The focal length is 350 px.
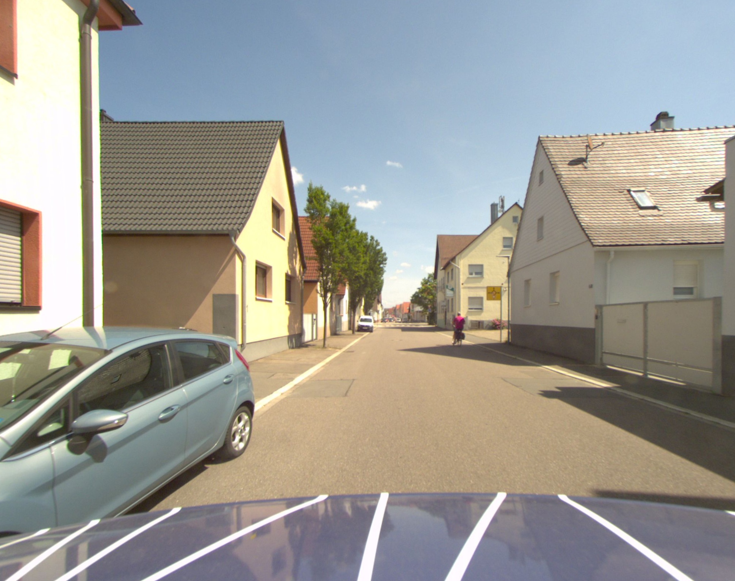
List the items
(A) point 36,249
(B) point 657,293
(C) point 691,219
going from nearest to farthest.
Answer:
(A) point 36,249
(B) point 657,293
(C) point 691,219

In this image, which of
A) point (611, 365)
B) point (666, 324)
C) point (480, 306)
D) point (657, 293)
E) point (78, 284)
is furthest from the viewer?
point (480, 306)

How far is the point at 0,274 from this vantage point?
177 inches

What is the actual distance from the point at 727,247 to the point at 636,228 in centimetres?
545

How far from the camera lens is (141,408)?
2987 millimetres

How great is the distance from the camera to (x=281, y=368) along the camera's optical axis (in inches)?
446

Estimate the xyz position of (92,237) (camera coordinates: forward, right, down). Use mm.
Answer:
(5555, -4133, -768)

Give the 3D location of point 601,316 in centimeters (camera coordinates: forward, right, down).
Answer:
(1023, 721, 82)

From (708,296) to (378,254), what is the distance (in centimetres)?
2106

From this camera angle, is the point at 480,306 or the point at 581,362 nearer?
the point at 581,362

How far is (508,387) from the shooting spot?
26.7 feet

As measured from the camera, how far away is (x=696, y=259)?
10.2 meters

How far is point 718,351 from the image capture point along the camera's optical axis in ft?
20.4

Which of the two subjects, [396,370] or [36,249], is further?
[396,370]

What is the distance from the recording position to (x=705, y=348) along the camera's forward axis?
656cm

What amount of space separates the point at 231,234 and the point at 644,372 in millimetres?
11647

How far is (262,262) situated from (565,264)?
11.2 m

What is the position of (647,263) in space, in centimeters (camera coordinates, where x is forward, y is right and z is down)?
(1040, 870, -83)

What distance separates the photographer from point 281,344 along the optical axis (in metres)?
14.9

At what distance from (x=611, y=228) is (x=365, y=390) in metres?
9.77

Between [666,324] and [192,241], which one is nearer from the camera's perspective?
[666,324]

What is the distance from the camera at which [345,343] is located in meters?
21.8

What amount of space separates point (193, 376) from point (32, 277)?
2.70 metres
